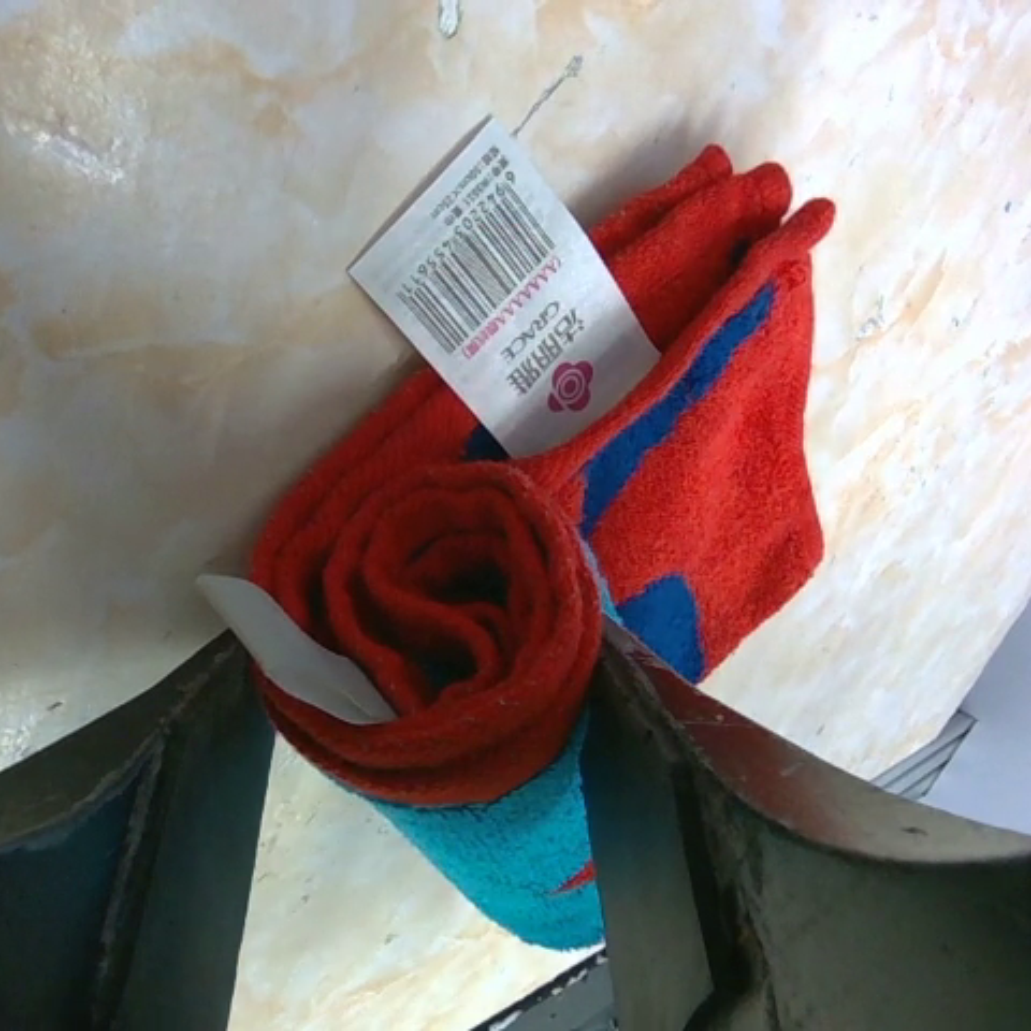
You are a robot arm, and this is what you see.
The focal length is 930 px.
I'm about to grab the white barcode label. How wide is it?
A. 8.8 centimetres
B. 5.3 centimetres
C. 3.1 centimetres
C
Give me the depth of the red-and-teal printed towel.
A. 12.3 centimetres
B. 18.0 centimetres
B
